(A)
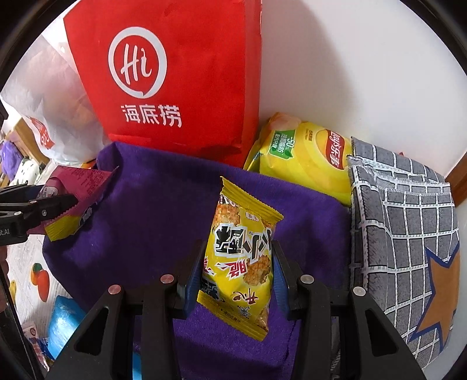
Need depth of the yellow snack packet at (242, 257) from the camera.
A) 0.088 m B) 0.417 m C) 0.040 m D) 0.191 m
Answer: A) 0.088 m
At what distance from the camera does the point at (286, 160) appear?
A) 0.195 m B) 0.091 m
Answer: A) 0.195 m
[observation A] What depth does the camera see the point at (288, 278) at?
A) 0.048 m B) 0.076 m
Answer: B) 0.076 m
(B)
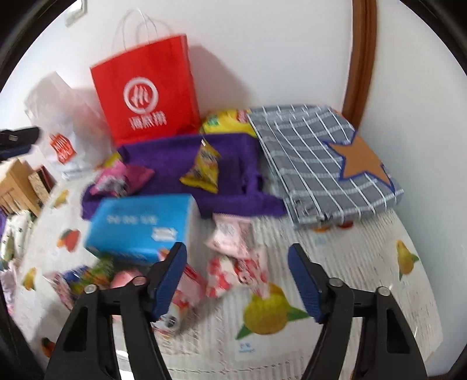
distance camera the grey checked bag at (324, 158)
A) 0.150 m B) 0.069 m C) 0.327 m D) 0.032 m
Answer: C) 0.327 m
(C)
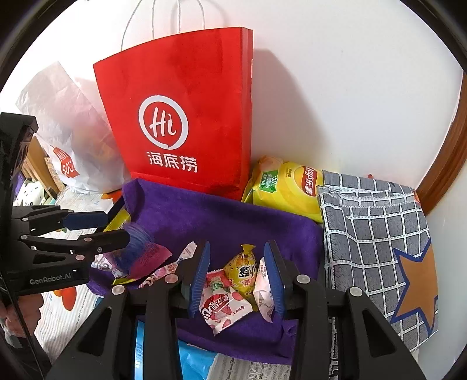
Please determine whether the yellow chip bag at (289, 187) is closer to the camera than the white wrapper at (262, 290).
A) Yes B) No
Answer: B) No
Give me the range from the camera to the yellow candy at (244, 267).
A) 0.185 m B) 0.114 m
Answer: A) 0.185 m
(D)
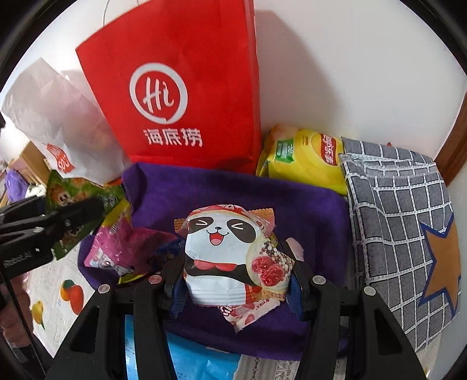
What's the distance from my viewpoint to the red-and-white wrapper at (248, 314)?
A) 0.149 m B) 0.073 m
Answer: A) 0.149 m
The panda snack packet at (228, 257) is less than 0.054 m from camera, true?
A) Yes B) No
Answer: B) No
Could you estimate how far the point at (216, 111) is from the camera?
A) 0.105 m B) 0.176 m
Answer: B) 0.176 m
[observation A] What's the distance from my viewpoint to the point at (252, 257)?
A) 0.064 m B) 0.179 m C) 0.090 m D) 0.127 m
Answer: C) 0.090 m
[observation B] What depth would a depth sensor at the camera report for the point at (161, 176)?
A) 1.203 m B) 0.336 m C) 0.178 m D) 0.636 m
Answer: B) 0.336 m
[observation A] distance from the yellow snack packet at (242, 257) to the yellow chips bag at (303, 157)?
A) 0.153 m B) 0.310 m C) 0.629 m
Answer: A) 0.153 m
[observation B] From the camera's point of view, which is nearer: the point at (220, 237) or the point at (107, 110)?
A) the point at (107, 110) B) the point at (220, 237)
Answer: B) the point at (220, 237)
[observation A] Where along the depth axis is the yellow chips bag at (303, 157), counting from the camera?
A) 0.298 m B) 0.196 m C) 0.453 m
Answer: B) 0.196 m
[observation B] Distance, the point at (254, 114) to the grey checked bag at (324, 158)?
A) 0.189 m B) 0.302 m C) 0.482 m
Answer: A) 0.189 m
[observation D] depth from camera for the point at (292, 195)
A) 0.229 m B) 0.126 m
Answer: A) 0.229 m
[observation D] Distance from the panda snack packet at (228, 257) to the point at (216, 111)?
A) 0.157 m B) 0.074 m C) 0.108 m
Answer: A) 0.157 m
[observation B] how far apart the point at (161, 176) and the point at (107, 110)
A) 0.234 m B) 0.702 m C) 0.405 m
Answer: A) 0.234 m
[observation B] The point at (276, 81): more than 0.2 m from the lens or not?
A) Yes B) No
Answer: A) Yes
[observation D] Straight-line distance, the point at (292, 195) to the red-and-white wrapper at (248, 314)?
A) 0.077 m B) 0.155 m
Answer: B) 0.155 m
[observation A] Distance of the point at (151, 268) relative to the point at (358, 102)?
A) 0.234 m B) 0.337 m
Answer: B) 0.337 m
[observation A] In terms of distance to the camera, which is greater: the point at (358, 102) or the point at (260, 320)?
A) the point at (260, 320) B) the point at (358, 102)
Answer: B) the point at (358, 102)
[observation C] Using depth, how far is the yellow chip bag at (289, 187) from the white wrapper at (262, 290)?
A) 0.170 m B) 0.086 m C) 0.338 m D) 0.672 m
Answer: A) 0.170 m
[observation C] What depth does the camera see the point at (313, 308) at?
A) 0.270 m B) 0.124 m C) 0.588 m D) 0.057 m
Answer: D) 0.057 m
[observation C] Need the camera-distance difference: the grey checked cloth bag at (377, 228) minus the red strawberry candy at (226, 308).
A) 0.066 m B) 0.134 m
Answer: A) 0.066 m
